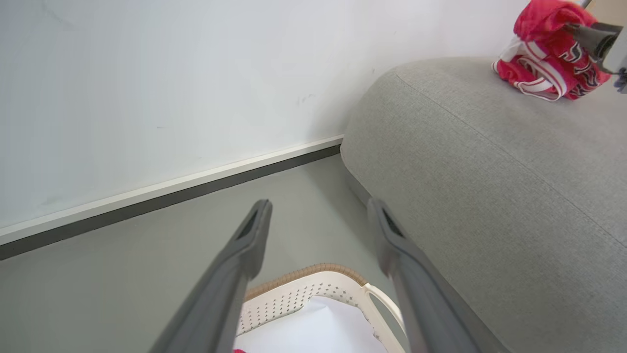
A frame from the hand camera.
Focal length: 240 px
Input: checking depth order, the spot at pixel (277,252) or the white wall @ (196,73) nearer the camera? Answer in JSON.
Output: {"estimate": "white wall @ (196,73)"}
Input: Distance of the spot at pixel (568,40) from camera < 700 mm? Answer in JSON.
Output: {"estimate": true}
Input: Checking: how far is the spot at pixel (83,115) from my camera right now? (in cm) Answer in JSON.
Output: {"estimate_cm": 33.9}
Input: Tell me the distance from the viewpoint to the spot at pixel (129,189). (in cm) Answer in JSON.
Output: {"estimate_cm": 46.7}
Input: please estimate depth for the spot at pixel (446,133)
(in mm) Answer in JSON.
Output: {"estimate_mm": 373}
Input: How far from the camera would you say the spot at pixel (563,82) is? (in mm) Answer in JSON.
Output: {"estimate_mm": 336}
